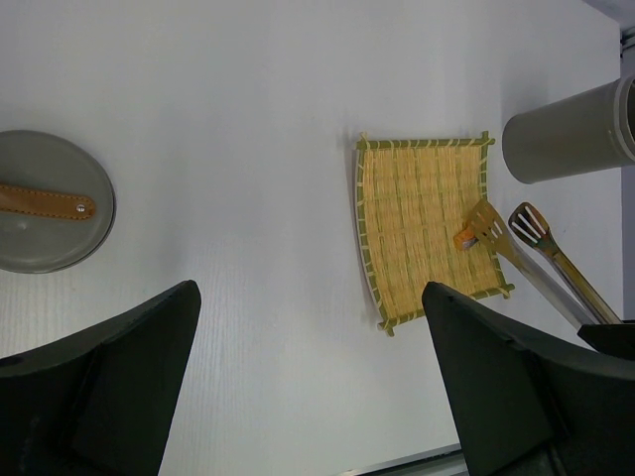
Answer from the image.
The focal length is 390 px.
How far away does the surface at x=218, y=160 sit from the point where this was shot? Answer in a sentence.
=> Looking through the camera, the surface at x=218, y=160 is about 367mm away.
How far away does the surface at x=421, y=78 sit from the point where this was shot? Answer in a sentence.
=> Looking through the camera, the surface at x=421, y=78 is about 488mm away.
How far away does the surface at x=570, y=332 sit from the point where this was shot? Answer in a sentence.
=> Looking through the camera, the surface at x=570, y=332 is about 614mm away.
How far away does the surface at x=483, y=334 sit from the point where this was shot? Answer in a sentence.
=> Looking through the camera, the surface at x=483, y=334 is about 99mm away.
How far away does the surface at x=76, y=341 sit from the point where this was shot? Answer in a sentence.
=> Looking through the camera, the surface at x=76, y=341 is about 87mm away.
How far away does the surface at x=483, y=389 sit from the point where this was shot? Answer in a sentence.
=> Looking through the camera, the surface at x=483, y=389 is about 99mm away.
